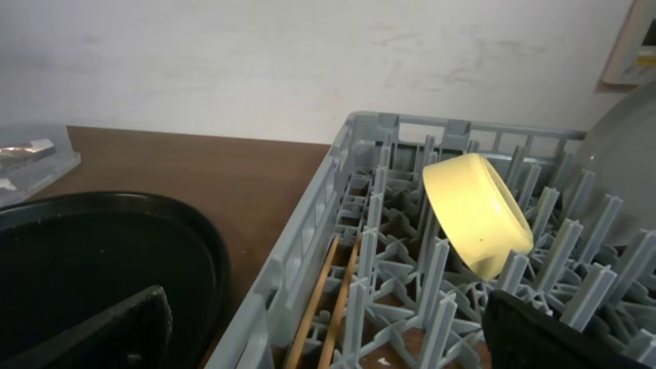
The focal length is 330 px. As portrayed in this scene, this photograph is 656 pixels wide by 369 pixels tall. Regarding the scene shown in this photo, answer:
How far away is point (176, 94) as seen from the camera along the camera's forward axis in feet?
2.096

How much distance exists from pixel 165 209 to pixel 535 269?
43.2 centimetres

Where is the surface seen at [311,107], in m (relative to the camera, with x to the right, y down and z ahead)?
(-0.026, -0.142, 0.616)

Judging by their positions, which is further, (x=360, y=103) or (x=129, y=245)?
(x=360, y=103)

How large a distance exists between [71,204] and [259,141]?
32.0cm

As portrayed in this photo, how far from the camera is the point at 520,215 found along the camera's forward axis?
1.020 ft

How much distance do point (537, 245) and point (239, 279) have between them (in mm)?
321

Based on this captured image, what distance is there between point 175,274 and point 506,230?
0.307m

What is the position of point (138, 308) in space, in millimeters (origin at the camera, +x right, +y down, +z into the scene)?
(-45, 30, 80)

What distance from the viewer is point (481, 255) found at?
0.265 metres

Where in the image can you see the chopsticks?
(341, 298)

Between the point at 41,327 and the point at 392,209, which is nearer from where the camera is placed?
the point at 41,327

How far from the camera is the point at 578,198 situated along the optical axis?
378mm

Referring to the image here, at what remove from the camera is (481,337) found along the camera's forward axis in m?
0.272

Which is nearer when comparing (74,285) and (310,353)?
(310,353)

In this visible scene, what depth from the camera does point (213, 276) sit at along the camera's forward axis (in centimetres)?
33.3

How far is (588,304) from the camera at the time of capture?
23.6 cm

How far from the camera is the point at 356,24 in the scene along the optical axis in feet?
1.786
